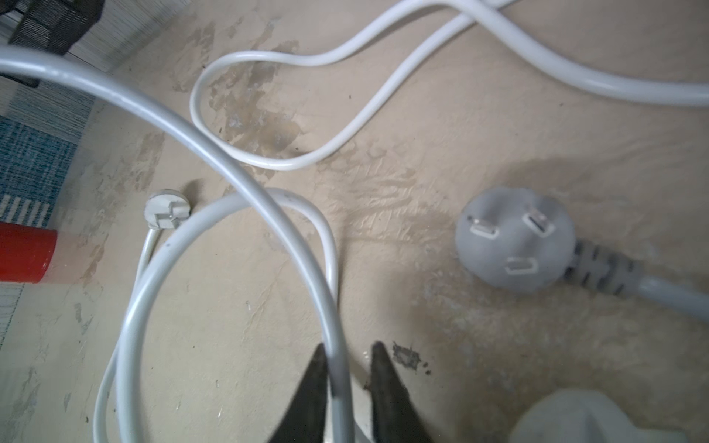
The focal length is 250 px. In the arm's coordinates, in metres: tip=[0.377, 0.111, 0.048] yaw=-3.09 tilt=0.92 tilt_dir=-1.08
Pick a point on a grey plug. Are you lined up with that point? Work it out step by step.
Grey plug: at (514, 237)
Where the gripper would land if lowered straight down: (352, 361)
Gap right in the image ~ 0.059 m
Gap up in the image ~ 0.039 m
Image right, in the arm's axes = (cos(yaw), sin(yaw)) = (cos(-3.09), sin(-3.09)) = (-0.999, -0.052)
Image up, in the arm's axes = (-sin(yaw), cos(yaw)) = (0.052, -0.999)
Move = gap right * image right + gap up * image up = 0.059 * (-0.999, -0.052) + 0.039 * (0.052, -0.999) = (-0.057, -0.042) m
Goal = tip + move = (0.377, 0.111) + (-0.057, -0.042) = (0.320, 0.069) m
Distance to move = sqrt((-0.057)**2 + (-0.042)**2) = 0.071 m
Lined up (within 0.02 m)? 0.071 >= 0.02, so no
